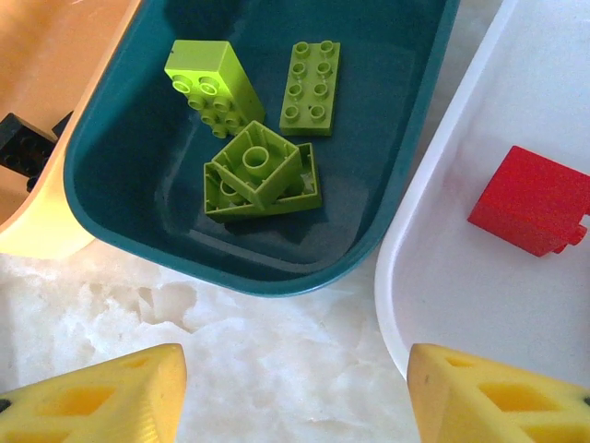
> Which direction, right or left, do you sweep the lime green brick at (204,69) to get it closer to the gripper, as the camera sees it?
[a] left
[b] right
b
> Suppose I mirror this picture across its vertical axis. Would the white tray at (455,286) then appear on the left or right?
[a] left
[b] right
a
